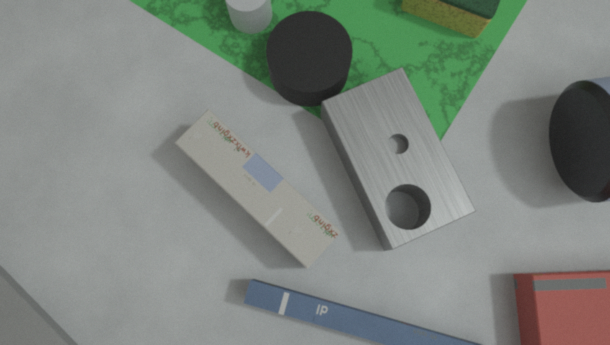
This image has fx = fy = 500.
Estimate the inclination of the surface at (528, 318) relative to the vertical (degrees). 0°
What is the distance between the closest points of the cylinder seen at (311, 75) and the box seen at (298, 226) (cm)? 4.4 cm
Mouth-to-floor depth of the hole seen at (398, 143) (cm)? 0.9 cm
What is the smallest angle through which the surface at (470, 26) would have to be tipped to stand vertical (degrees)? 0°
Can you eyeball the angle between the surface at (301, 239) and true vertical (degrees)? 90°
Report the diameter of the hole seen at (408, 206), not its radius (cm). 2.8 cm
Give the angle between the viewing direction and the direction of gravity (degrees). 10°
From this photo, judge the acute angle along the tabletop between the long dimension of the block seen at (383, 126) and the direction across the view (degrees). 66°
